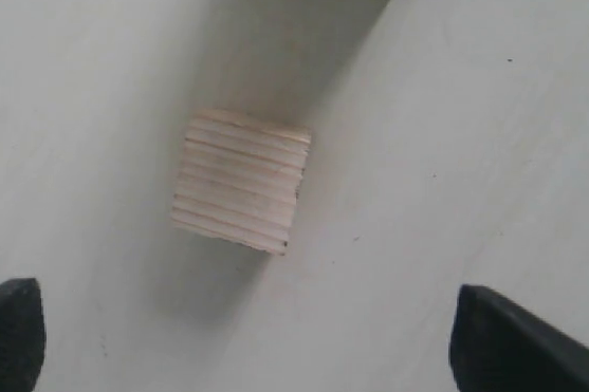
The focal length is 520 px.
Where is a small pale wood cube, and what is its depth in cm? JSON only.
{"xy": [242, 167], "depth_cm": 20.7}
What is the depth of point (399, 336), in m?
0.263
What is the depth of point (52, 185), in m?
0.273
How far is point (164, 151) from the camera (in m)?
0.261
